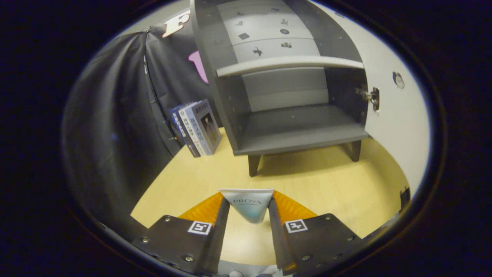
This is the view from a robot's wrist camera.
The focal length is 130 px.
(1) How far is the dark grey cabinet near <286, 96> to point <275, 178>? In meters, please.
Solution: I get 0.336 meters.
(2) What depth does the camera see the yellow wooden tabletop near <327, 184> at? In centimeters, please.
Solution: Looks like 25.0 centimeters.
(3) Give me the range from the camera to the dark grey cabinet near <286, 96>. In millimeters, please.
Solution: Maybe 428 millimeters.
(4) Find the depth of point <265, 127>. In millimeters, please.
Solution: Around 337 millimeters.
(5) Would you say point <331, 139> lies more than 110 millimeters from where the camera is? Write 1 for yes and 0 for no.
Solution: 1
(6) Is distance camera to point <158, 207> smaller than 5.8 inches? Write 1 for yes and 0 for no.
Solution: 0
